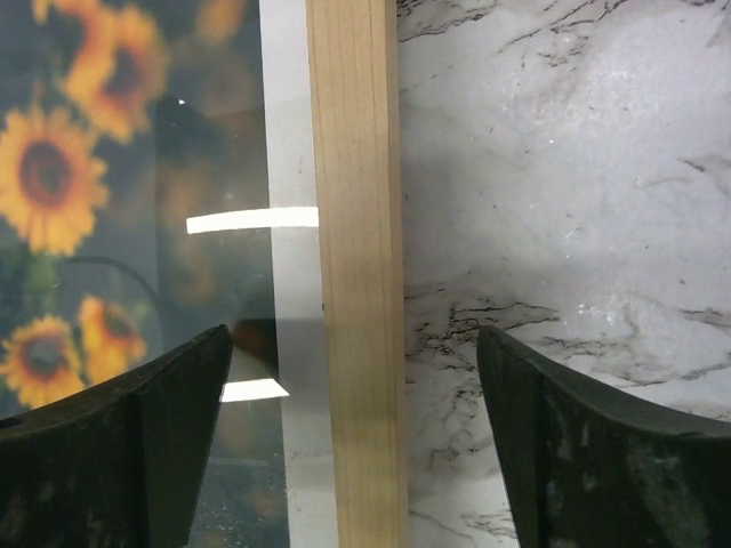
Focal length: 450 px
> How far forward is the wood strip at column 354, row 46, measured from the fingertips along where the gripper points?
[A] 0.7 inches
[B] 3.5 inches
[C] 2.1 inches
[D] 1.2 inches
C
